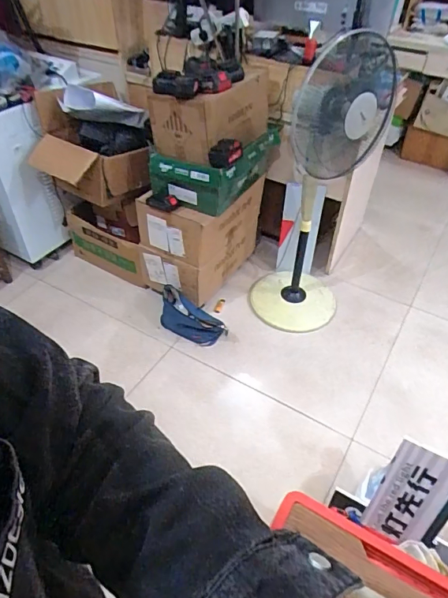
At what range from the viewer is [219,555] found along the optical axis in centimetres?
27.2

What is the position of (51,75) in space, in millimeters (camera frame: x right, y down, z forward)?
(-722, -936, 1842)

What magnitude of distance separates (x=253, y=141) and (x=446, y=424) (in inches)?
48.48

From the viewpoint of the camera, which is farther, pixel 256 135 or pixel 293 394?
pixel 293 394

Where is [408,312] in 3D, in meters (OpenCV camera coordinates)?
(0.839, 0.059, 2.006)

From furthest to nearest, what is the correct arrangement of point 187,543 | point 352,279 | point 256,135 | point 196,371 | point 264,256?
point 264,256 > point 352,279 > point 196,371 > point 256,135 > point 187,543

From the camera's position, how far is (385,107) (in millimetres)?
1513

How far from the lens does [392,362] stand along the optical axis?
1818mm

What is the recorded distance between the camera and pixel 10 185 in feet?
6.21

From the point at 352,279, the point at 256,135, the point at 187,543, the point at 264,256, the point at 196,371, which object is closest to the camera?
the point at 187,543

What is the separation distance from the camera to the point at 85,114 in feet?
5.75

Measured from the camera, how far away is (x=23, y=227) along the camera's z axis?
2.04 metres

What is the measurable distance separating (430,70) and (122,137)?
1.53 meters

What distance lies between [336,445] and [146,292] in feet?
3.48

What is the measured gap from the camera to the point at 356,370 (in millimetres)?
1809

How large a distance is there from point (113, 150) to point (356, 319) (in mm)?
1257

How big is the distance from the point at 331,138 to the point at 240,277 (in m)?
0.91

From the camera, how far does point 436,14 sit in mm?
2060

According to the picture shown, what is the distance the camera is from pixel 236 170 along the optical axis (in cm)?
154.9

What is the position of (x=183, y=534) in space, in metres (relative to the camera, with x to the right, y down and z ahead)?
(-0.026, 0.150, 0.280)

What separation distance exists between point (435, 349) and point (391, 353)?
18.9 cm

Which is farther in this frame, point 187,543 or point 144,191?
point 144,191

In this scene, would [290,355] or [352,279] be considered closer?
[290,355]
